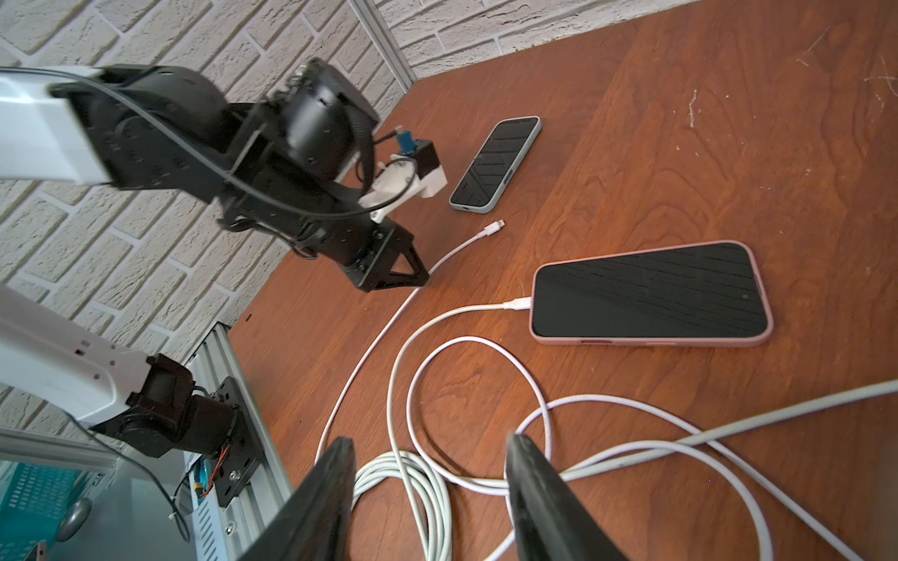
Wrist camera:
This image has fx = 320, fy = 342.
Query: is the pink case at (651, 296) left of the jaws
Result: No.
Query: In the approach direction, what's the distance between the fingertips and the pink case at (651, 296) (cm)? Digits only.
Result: 14.8
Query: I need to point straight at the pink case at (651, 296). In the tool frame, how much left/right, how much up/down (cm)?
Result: right by 16.4 and down by 3.3
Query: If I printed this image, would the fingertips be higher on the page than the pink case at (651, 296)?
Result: No.
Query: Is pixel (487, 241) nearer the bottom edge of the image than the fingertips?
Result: No.
